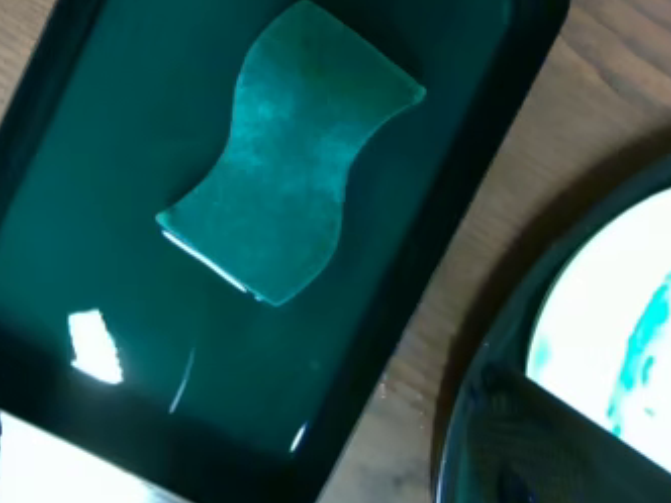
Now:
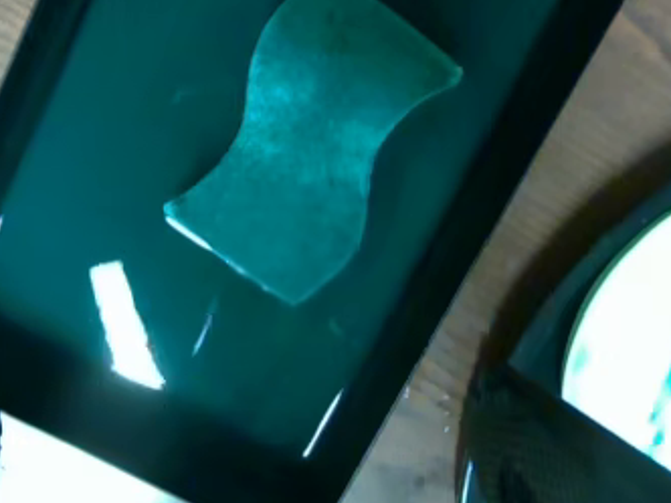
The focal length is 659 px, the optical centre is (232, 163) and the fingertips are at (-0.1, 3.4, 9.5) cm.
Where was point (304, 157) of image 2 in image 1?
[285, 169]
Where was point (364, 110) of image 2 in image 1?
[339, 126]
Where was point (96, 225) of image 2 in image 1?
[93, 234]
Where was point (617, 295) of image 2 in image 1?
[570, 295]
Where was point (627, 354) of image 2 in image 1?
[582, 351]
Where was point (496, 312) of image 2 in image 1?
[464, 315]
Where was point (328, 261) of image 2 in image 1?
[308, 265]
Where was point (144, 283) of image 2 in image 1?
[137, 289]
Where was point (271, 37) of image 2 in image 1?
[255, 60]
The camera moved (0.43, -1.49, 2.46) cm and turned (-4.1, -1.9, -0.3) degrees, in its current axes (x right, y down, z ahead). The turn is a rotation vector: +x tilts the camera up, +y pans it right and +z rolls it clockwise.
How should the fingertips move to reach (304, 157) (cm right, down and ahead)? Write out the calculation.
In image 1: (285, 169)
Lens distortion: small
Without the rotation = (285, 169) rotated by (4.1, 1.9, 0.3) degrees = (307, 122)
Shift in y = 122 − 157 = -35 px
Pixels from centre = 122 − 163 = -41 px
Depth = (focal length × move down − pixels from centre × move ahead) ÷ shift = (659 × (-1.49) − (-41) × 2.46) ÷ (-35) = (-981.91 − (-100.86)) ÷ (-35) = -881.05 ÷ (-35) = 25.2 cm
Right of the camera = (x − centre x) × depth ÷ focal length = (304 − 232) × 25.2 ÷ 659 = 2.8 cm
Down from the camera = (y − centre y) × depth ÷ focal length = (157 − 163) × 25.2 ÷ 659 = -0.2 cm
Offset = (right, down, depth) − fingertips = (2.8, -0.2, 25.2) − (-0.1, 3.4, 9.5) = (2.9, -3.6, 15.7) cm
If I closed now, would that point be between the fingertips? no
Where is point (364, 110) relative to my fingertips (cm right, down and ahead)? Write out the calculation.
In image 1: (339, 126)
Lens distortion: small
Without the rotation = (339, 126) rotated by (4.1, 1.9, 0.3) degrees = (363, 79)
Shift in y = 79 − 110 = -31 px
Pixels from centre = 79 − 163 = -84 px
Depth = (focal length × move down − pixels from centre × move ahead) ÷ shift = (659 × (-1.49) − (-84) × 2.46) ÷ (-31) = (-981.91 − (-206.64)) ÷ (-31) = -775.27 ÷ (-31) = 25.0 cm
Right of the camera = (x − centre x) × depth ÷ focal length = (364 − 232) × 25.0 ÷ 659 = 5.0 cm
Down from the camera = (y − centre y) × depth ÷ focal length = (110 − 163) × 25.0 ÷ 659 = -2.0 cm
Offset = (right, down, depth) − fingertips = (5.0, -2.0, 25.0) − (-0.1, 3.4, 9.5) = (5.1, -5.4, 15.5) cm
If I closed now, would that point be between the fingertips? no
